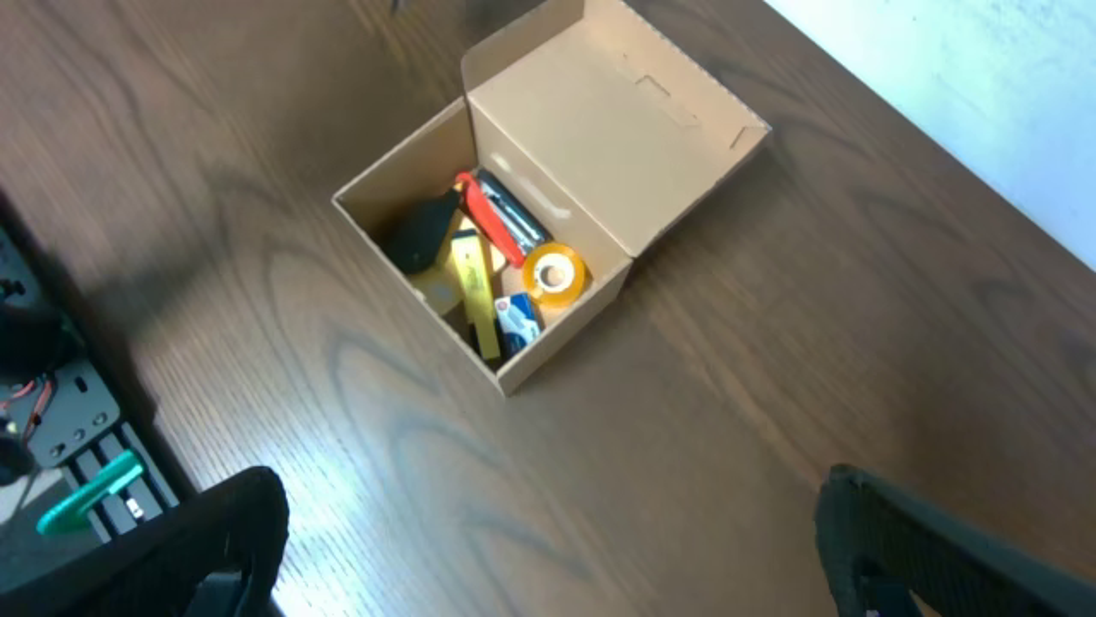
Does a 8 centimetres opening suffice to grasp the yellow tape roll @ column 553, row 271 across its width?
Yes.
What distance separates the yellow tape roll @ column 553, row 271 from the camera (cm)? Just the number.
50.2
